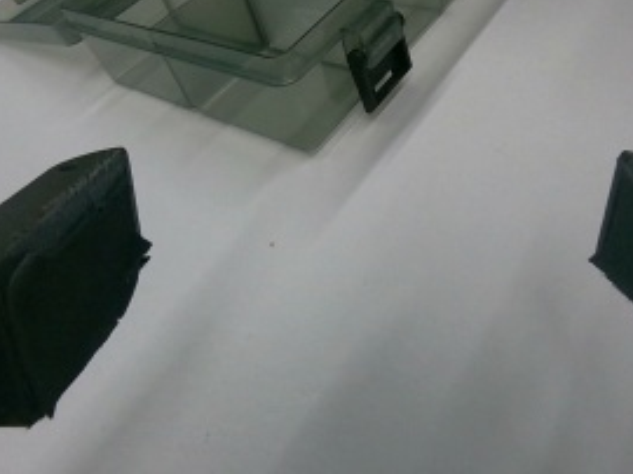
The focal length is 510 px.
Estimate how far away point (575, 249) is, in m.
0.134
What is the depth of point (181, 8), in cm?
18.7
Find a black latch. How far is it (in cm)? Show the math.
Location: (376, 45)
Edge pixels: (368, 11), (387, 95)
Apparent span = √((387 - 368)² + (95 - 11)²) = 86 px
Actual span ≈ 3.1 cm
Distance = focal length · actual span / apparent span = 510 · 3.1 / 86 = 18.4 cm
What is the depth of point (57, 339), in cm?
7.1
